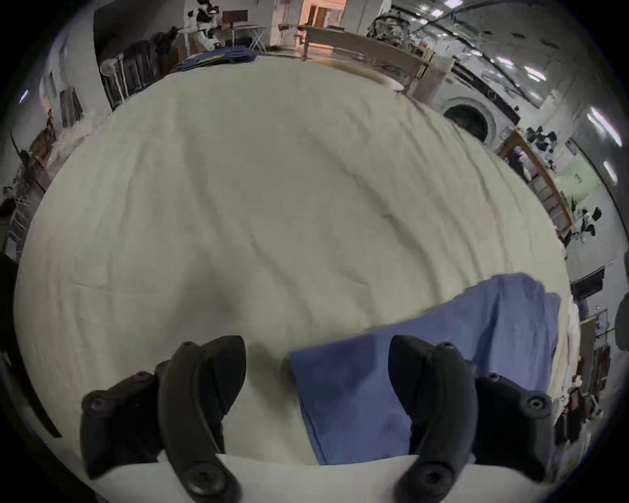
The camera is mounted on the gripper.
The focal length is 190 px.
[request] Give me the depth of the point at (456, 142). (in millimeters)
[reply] 334 mm
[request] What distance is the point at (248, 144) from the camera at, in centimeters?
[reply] 18.4 cm
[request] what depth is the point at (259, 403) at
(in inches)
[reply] 4.0 in
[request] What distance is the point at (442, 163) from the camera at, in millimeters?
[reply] 256 mm
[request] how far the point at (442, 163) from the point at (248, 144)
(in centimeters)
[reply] 31.3 cm
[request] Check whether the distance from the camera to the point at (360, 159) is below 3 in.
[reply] no
